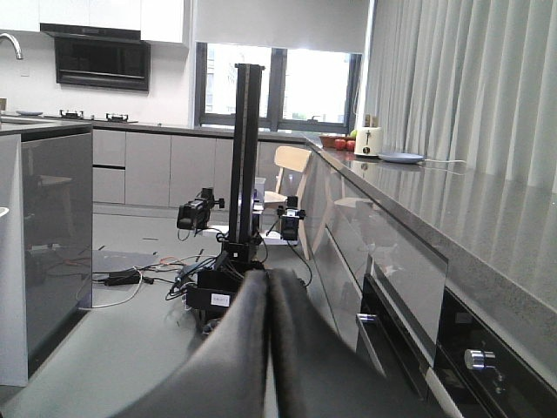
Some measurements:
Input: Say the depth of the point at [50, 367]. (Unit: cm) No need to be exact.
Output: I'd estimate 164 cm.
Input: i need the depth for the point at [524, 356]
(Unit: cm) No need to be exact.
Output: It's roughly 56 cm from the lens.
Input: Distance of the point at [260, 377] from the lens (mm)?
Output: Approximately 69 mm.
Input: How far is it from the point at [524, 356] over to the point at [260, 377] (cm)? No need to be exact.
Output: I'd say 62 cm.
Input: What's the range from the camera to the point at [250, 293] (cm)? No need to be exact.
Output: About 10 cm.
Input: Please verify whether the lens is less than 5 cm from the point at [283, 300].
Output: no
